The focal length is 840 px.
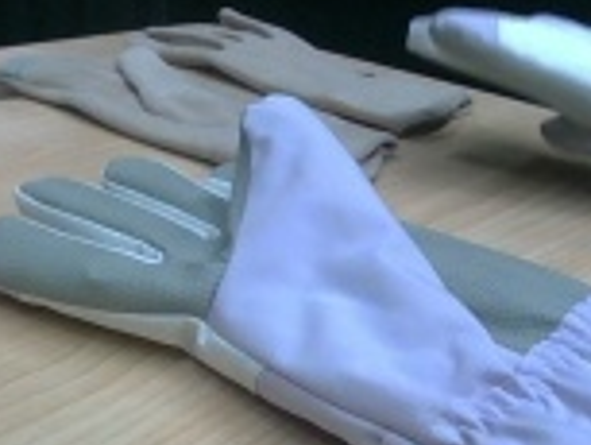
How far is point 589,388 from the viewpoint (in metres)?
0.19

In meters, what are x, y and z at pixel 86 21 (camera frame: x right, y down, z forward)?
(-0.406, -0.387, 1.685)

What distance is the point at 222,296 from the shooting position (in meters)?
0.23

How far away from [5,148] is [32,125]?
38 mm

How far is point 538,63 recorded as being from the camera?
1.217ft

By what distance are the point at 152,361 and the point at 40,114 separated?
0.25 metres

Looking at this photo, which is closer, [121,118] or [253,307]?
[253,307]

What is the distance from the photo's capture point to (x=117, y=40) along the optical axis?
2.059ft

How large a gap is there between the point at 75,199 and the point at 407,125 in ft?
0.73

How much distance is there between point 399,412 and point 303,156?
9.0cm

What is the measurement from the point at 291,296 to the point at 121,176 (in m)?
0.12

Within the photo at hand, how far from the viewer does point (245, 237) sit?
9.29 inches

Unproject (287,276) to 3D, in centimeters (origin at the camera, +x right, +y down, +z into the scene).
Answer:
(-0.2, 1.5, 22.6)

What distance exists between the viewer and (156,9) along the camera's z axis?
5.359 feet

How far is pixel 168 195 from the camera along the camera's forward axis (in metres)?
0.31

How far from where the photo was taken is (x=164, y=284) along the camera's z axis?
23.7 centimetres

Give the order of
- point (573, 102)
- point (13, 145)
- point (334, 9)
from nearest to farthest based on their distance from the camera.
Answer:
point (573, 102) → point (13, 145) → point (334, 9)

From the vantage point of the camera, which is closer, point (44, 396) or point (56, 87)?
point (44, 396)

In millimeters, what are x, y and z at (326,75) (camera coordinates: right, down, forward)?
(19, -88, 520)

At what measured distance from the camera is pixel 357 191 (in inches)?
9.51

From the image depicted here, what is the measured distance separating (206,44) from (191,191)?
29.1 cm

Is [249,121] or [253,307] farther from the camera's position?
[249,121]

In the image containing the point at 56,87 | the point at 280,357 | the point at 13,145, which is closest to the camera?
the point at 280,357
